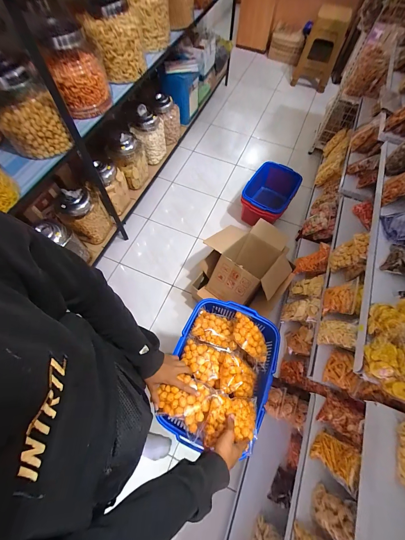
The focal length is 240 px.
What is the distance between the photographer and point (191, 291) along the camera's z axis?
154.7cm

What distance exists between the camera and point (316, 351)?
0.887m

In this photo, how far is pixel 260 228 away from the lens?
1.500 meters

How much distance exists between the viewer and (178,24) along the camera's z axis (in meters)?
1.403

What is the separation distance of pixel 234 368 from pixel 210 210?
158.9 cm

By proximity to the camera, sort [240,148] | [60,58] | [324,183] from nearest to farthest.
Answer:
[60,58], [324,183], [240,148]

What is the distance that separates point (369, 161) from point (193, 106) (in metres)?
1.506

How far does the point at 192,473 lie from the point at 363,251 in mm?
892

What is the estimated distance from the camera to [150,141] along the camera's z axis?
1.676m

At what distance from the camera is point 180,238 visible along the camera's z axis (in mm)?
1810

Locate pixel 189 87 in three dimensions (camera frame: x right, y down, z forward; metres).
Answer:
(-0.097, -1.414, 1.824)

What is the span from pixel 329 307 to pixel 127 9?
1481mm

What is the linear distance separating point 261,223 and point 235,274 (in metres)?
0.481

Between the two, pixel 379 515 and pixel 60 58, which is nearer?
pixel 379 515

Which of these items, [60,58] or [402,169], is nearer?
[402,169]

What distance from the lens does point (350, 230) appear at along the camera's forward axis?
47.11 inches

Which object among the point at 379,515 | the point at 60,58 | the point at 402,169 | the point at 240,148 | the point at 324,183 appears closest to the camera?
the point at 379,515

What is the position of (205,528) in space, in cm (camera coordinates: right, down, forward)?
(1.5, 128.2, 116.6)

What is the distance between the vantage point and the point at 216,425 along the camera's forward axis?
57.0 cm

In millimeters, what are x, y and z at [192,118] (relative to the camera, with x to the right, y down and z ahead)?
(-90, -1417, 2192)

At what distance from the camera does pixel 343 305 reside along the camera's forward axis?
860 mm

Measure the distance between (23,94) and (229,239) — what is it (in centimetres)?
100.5

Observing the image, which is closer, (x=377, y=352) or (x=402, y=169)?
(x=377, y=352)
